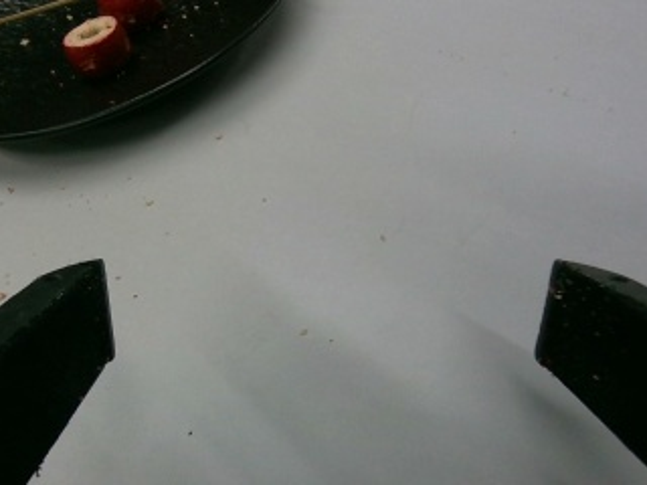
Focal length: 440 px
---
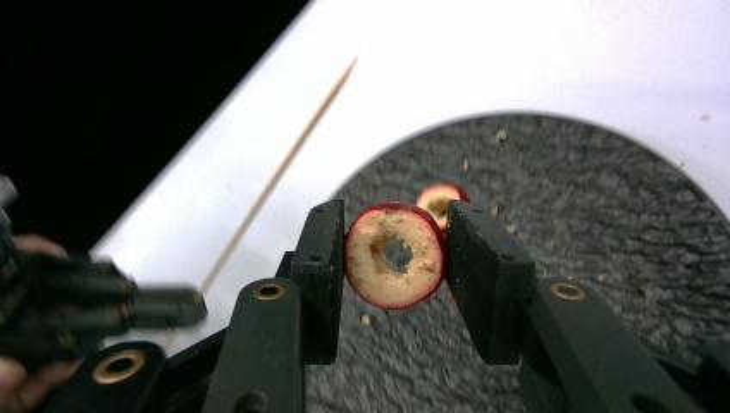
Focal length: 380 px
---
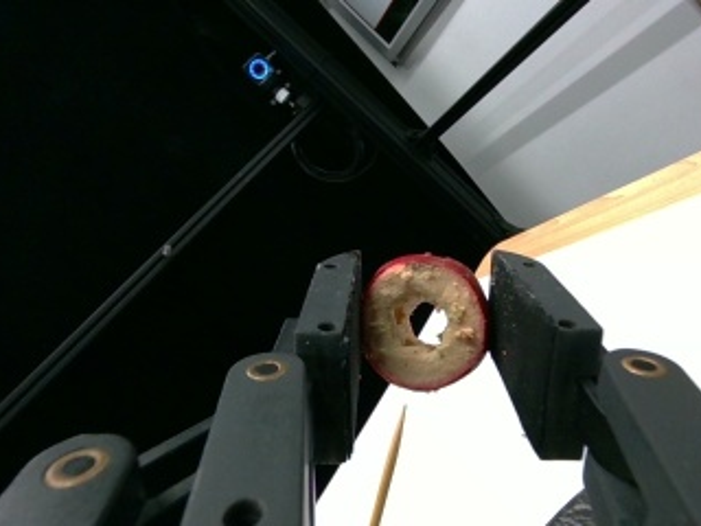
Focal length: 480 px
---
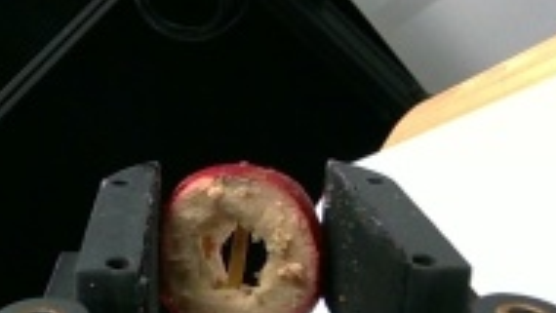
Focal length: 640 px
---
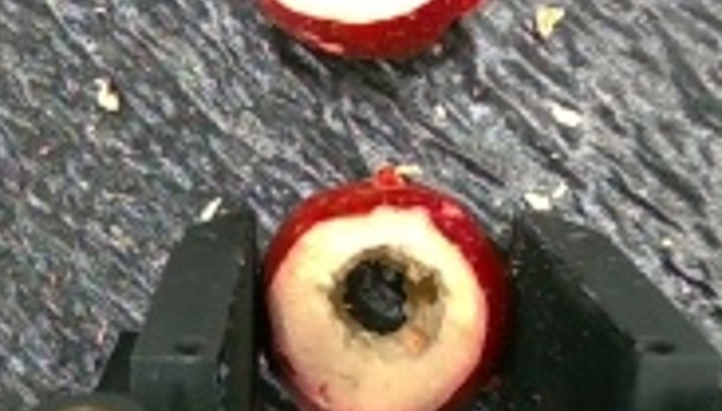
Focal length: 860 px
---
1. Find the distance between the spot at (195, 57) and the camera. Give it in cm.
12.0
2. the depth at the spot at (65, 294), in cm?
11.8
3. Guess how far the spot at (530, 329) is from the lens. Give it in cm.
9.1
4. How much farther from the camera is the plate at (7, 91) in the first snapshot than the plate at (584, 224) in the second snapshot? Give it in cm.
3.1
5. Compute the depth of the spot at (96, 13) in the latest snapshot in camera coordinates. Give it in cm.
12.1
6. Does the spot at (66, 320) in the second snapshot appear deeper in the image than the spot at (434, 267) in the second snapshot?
yes
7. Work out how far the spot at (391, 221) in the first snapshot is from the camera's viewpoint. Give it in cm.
14.2
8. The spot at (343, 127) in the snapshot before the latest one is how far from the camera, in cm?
158.8
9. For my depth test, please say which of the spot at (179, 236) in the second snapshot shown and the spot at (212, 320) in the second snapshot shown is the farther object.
spot at (179, 236) in the second snapshot shown
